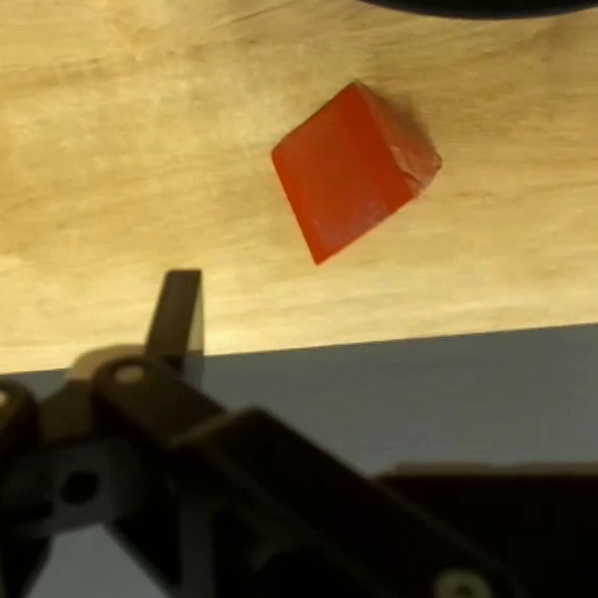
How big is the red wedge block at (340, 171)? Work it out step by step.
True span ~ 4.9 cm
Edge pixels: (292, 208), (410, 119)
Span in pixels = sqrt((410 - 292)**2 + (208 - 119)**2) = 148 px
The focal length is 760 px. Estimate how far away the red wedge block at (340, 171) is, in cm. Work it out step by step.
Depth = focal length * true span / span in pixels = 760 * 4.9 / 148 = 25.2 cm
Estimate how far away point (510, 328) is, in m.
0.32
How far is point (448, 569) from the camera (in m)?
0.07
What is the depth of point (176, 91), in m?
0.25
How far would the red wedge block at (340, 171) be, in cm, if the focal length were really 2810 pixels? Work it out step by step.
Depth = focal length * true span / span in pixels = 2810 * 4.9 / 148 = 93.0 cm
